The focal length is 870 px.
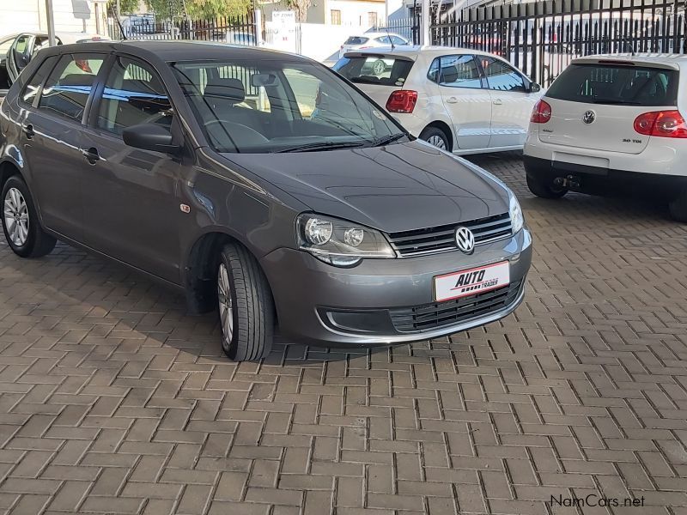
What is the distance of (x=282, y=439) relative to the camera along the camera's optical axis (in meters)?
3.79

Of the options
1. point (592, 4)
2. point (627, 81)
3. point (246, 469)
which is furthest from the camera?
point (592, 4)

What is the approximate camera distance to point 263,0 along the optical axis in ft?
160

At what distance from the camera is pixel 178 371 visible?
4.55 metres

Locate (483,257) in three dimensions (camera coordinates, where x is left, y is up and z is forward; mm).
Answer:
(-708, 2, 4395)

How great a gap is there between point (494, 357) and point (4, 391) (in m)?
2.56

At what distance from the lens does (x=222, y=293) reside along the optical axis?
4621mm

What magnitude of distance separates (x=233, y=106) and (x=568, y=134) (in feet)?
14.1

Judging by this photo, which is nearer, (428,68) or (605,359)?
(605,359)

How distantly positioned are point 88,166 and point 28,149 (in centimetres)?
95

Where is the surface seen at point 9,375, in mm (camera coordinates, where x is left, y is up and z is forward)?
(1730, -611, 4477)

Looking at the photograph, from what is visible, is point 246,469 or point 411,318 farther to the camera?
point 411,318

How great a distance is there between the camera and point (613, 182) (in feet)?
26.2

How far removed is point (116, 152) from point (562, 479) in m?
3.24

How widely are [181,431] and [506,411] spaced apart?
1514mm

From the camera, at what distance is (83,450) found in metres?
3.67

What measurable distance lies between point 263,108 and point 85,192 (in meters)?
1.31

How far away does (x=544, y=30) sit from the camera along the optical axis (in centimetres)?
1421

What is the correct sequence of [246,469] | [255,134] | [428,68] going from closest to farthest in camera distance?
[246,469] < [255,134] < [428,68]

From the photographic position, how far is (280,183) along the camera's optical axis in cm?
437

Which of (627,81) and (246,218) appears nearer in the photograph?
(246,218)

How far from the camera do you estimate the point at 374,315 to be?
164 inches

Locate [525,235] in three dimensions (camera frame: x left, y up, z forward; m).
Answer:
(-1.01, 0.12, 4.80)
